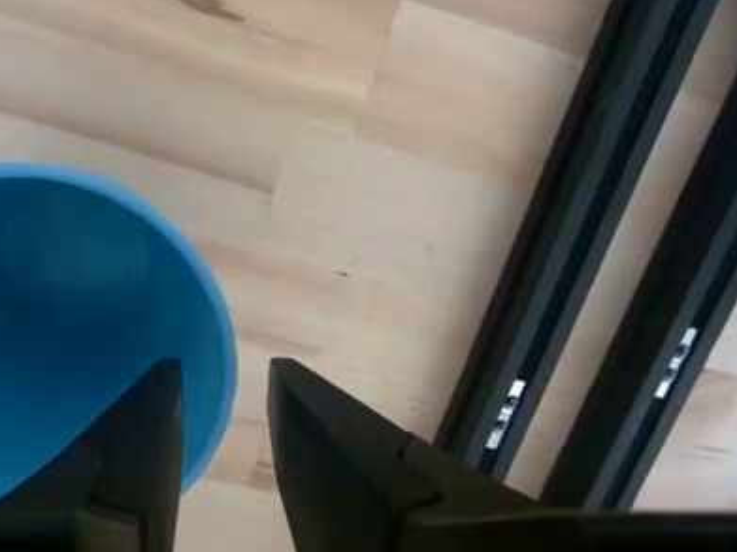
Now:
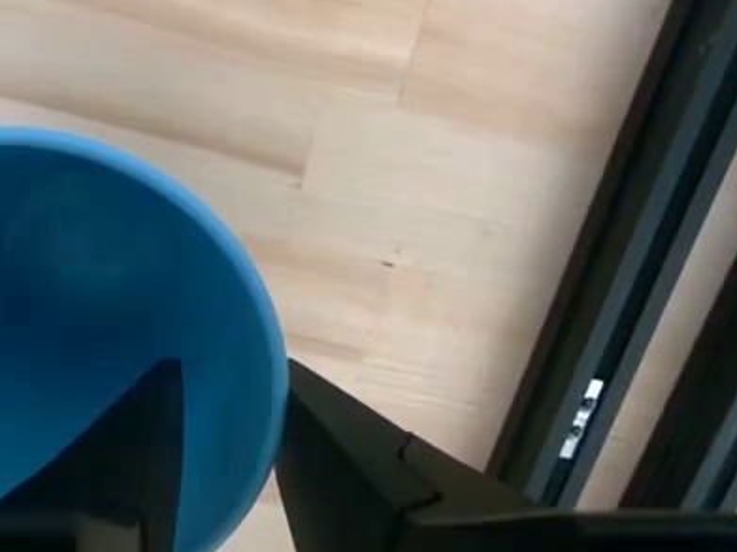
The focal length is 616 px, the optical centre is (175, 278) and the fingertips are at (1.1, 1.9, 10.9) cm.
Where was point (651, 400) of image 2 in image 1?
[566, 400]
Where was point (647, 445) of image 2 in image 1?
[566, 439]
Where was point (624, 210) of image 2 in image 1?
[544, 234]
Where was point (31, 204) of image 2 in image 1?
[27, 220]
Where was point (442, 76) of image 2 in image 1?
[393, 113]
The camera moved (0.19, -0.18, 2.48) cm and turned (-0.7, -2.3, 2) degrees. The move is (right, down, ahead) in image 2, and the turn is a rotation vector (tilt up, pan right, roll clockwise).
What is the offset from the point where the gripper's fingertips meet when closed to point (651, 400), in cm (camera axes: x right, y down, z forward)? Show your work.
In image 1: (566, 400)
Lens distortion: small
Without the rotation = (566, 400) rotated by (0.7, 2.3, -2) degrees = (605, 381)
Parallax in x = 605 - 651 = -46 px
Pixels from centre = 605 - 175 = 430 px
Depth = (focal length * move right - pixels from centre * move ahead) / parallax = (616 * 0.19 - 430 * 2.48) / (-46) = (117.04 - 1066.4) / (-46) = -949.36 / (-46) = 20.6 cm
Right of the camera: about 16.1 cm
Down from the camera: about 4.2 cm
Offset = (right, down, depth) - fingertips = (16.1, 4.2, 20.6) - (1.1, 1.9, 10.9) = (15.0, 2.3, 9.7) cm
Would the fingertips close on that exact spot? no
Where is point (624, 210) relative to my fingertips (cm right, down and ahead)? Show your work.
In image 1: (544, 234)
Lens distortion: small
Without the rotation = (544, 234) rotated by (0.7, 2.3, -2) degrees = (577, 212)
Parallax in x = 577 - 624 = -47 px
Pixels from centre = 577 - 175 = 402 px
Depth = (focal length * move right - pixels from centre * move ahead) / parallax = (616 * 0.19 - 402 * 2.48) / (-47) = (117.04 - 996.96) / (-47) = -879.92 / (-47) = 18.7 cm
Right of the camera: about 13.8 cm
Down from the camera: about -2.1 cm
Offset = (right, down, depth) - fingertips = (13.8, -2.1, 18.7) - (1.1, 1.9, 10.9) = (12.7, -4.0, 7.8) cm
Would the fingertips close on that exact spot? no
